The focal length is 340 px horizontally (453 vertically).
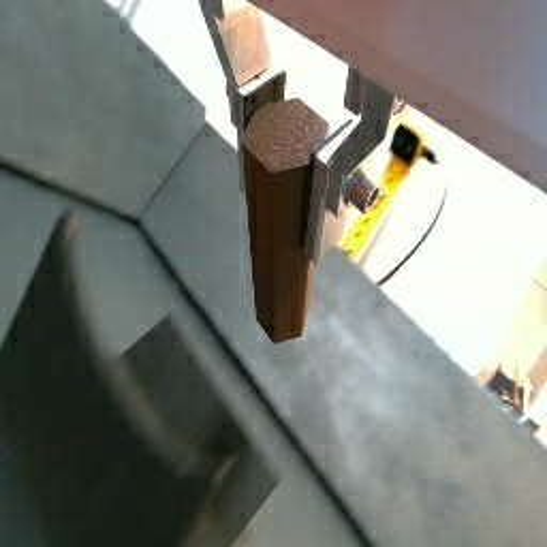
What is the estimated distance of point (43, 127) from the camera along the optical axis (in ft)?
1.13

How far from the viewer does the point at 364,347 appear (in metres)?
0.39

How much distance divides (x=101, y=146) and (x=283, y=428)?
1.073ft

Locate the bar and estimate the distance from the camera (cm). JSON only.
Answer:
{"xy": [278, 238], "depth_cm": 13.7}

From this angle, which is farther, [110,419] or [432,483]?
[432,483]

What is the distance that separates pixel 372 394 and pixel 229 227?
0.802 feet

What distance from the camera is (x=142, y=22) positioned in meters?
0.85

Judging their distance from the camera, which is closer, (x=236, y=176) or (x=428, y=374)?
(x=428, y=374)

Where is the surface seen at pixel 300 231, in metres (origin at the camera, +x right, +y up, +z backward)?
(0.014, 0.014, -0.138)

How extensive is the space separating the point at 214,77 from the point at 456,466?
715mm

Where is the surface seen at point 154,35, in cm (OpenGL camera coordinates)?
(-28.1, 45.3, -83.2)

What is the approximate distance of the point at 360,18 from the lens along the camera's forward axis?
74 mm

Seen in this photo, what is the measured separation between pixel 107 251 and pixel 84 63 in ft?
0.59

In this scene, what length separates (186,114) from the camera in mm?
553

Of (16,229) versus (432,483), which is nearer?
(16,229)

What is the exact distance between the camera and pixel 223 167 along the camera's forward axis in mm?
536

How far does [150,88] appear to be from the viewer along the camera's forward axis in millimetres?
481

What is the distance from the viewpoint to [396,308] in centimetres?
42.2
